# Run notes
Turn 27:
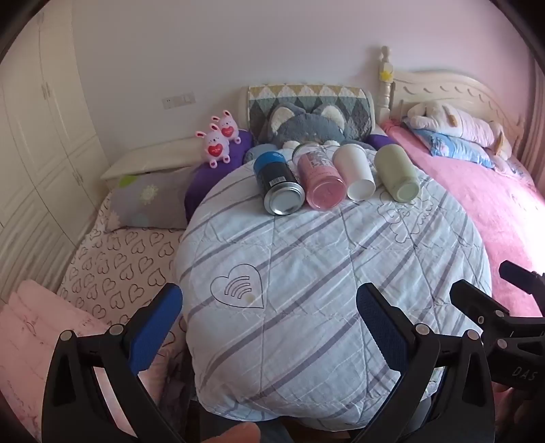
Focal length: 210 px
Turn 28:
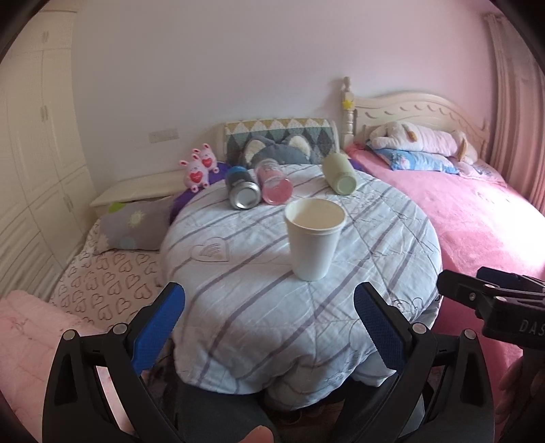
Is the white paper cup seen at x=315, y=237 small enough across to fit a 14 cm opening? yes
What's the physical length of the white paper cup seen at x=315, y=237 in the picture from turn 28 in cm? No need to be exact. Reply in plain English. The object referred to as the white paper cup seen at x=315, y=237 in the picture from turn 28 is roughly 11 cm long.
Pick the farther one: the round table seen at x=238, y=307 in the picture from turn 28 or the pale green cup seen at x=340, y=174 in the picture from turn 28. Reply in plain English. Depth comparison of the round table seen at x=238, y=307 in the picture from turn 28 and the pale green cup seen at x=340, y=174 in the picture from turn 28: the farther is the pale green cup.
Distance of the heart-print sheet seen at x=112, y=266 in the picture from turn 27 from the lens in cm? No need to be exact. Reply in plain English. The heart-print sheet seen at x=112, y=266 in the picture from turn 27 has a depth from the camera of 82 cm.
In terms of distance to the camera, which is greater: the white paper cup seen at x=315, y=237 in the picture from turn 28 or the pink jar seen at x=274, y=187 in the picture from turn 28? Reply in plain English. Comparing the white paper cup seen at x=315, y=237 in the picture from turn 28 with the pink jar seen at x=274, y=187 in the picture from turn 28, the object at greater depth is the pink jar.
